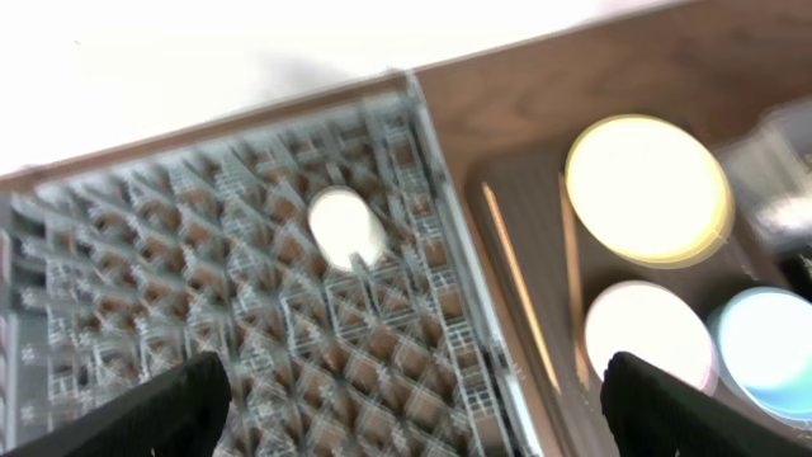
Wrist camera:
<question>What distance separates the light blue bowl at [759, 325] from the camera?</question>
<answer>0.446 m</answer>
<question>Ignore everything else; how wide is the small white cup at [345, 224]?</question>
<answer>0.060 m</answer>
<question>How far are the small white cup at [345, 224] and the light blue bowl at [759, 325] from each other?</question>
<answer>0.460 m</answer>
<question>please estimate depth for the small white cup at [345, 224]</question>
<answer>0.393 m</answer>
